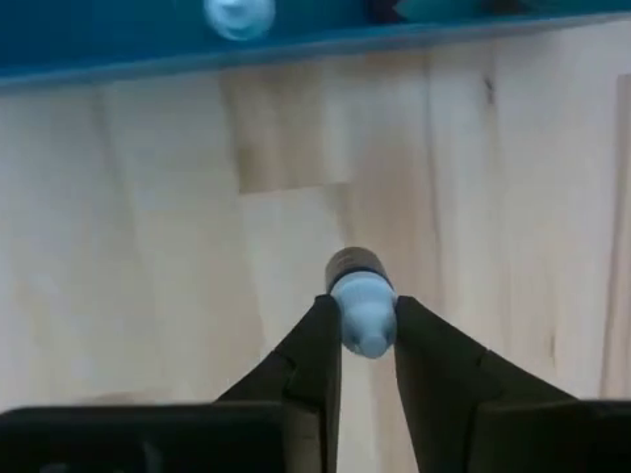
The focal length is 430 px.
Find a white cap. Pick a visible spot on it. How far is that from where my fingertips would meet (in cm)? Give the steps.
Where the fingertips would meet: at (366, 311), depth ≈ 10.9 cm
White cap: at (363, 291), depth ≈ 10.8 cm
Forward = object depth - fingertip depth = 10.8 - 10.9 = -0.1 cm
Right of the fingertips ≈ -0.1 cm
Down from the fingertips ≈ -0.5 cm
Straight-line distance = √(forward² + right² + down²) = √((-0.1)² + (-0.1)² + (-0.5)²) = 0.5 cm
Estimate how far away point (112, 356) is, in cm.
18.3
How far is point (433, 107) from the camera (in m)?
0.166
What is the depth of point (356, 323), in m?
0.103
